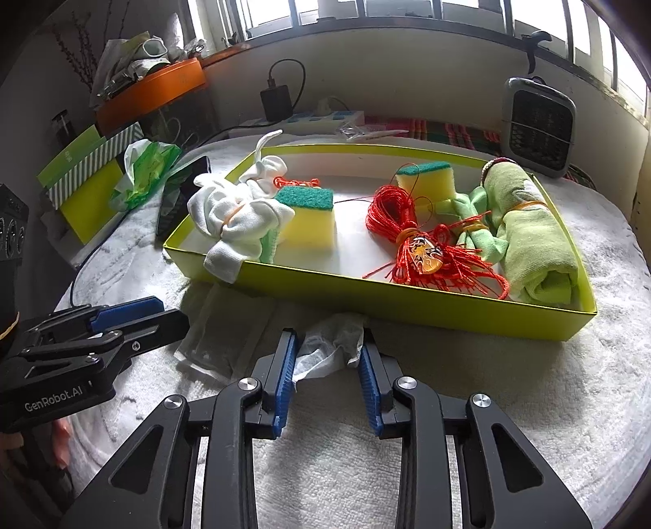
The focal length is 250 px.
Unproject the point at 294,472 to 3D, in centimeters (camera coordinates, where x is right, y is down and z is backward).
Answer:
(-1.4, 9.3, -8.9)

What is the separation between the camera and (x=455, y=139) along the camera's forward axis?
31.8 centimetres

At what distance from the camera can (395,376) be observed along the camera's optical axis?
0.08m

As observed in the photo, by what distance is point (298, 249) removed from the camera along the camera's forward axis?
170 mm

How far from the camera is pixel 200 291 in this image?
169 mm

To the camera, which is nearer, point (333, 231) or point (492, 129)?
point (333, 231)

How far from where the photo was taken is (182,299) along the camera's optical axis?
0.17m

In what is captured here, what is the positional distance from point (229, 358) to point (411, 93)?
0.50 metres

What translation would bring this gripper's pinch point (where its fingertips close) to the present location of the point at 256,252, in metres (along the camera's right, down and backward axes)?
(-0.038, -0.048, -0.006)

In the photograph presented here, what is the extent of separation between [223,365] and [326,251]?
0.10m

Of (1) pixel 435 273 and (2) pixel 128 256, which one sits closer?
(1) pixel 435 273

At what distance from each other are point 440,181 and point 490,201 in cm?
4.4

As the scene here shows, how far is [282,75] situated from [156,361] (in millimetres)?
549

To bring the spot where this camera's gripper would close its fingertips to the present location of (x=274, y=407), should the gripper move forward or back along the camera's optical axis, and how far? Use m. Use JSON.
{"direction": "back", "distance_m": 0.058}

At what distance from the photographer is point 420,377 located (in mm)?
110

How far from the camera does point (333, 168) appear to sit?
226 millimetres

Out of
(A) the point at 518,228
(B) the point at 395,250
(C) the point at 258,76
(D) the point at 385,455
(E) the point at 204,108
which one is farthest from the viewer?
(E) the point at 204,108

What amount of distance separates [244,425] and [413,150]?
22.4cm

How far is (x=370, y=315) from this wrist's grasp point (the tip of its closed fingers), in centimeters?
2.7

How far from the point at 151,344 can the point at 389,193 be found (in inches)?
6.90

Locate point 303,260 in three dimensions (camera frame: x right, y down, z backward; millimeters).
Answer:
(-13, -8, -163)

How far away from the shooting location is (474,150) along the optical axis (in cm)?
28.9

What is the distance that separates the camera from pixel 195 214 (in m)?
0.14

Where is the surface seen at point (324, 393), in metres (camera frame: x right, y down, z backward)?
(0.000, 0.059, -0.114)

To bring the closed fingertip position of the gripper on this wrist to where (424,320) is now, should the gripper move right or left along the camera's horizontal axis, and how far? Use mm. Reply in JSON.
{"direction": "right", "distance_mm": 50}

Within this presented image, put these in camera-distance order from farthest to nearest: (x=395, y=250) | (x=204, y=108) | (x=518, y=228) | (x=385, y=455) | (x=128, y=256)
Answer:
1. (x=204, y=108)
2. (x=128, y=256)
3. (x=395, y=250)
4. (x=518, y=228)
5. (x=385, y=455)

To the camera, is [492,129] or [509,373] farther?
[492,129]
